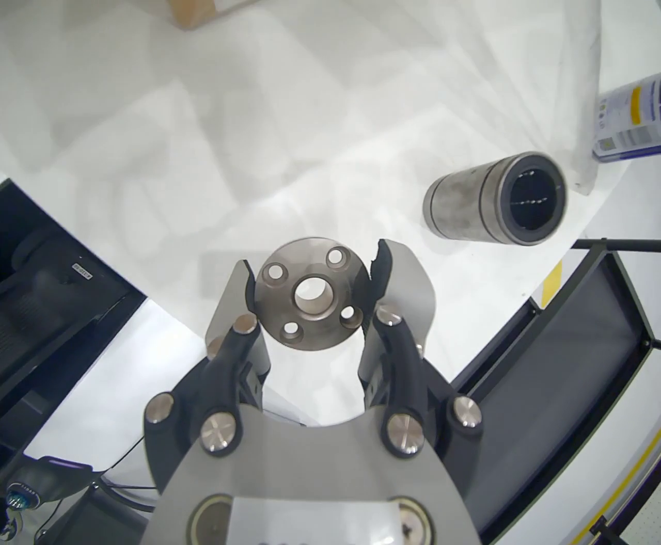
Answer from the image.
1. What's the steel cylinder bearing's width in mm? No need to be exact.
48 millimeters
